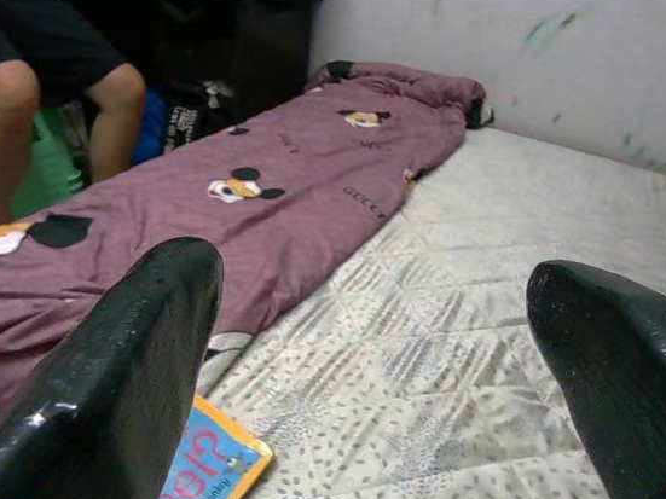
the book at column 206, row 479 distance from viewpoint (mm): 452
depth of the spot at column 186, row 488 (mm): 444
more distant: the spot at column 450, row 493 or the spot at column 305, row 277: spot at column 305, row 277
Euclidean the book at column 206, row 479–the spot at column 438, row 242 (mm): 540
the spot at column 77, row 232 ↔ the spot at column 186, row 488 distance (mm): 462
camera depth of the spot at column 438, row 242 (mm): 845
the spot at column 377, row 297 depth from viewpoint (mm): 707
